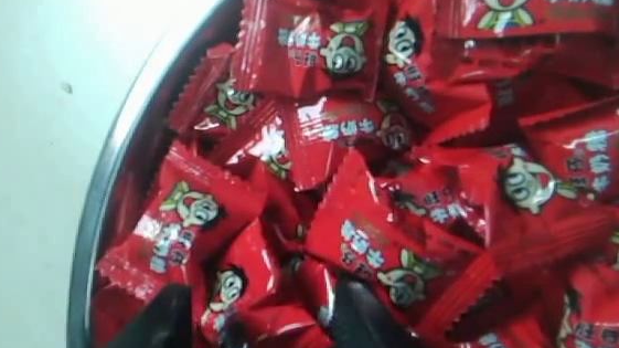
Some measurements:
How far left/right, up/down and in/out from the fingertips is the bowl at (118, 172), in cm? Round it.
4 cm to the left, 2 cm up and 4 cm forward in the hand's frame.

